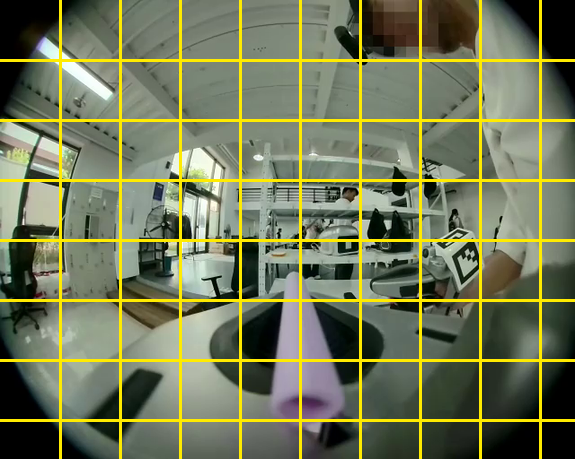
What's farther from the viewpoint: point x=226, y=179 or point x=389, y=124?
When point x=226, y=179 and point x=389, y=124 are compared by camera distance, the farther is point x=226, y=179.
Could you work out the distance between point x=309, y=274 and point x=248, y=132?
From point x=309, y=274 to point x=248, y=132 it is 2.64 m.
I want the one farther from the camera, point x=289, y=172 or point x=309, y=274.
Ranking point x=289, y=172 and point x=309, y=274 by depth, the farther comes out as point x=309, y=274.
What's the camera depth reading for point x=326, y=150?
Point x=326, y=150 has a depth from the camera of 5.89 m.
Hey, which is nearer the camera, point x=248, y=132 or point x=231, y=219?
Checking point x=248, y=132 against point x=231, y=219, the one with less depth is point x=248, y=132.
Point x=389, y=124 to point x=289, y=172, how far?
From point x=389, y=124 to point x=289, y=172 it is 1.80 m.
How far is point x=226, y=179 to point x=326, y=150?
Taking depth into account, point x=226, y=179 and point x=326, y=150 are 5.01 m apart.
